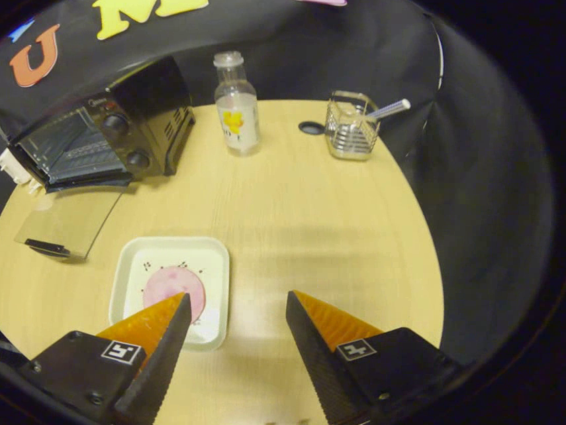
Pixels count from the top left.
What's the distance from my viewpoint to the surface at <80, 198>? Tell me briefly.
Maybe 27.8 cm.
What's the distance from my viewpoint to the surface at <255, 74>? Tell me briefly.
Maybe 47.6 cm.
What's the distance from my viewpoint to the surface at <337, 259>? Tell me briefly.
Maybe 24.8 cm.
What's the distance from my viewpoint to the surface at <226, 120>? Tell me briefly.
Maybe 28.2 cm.
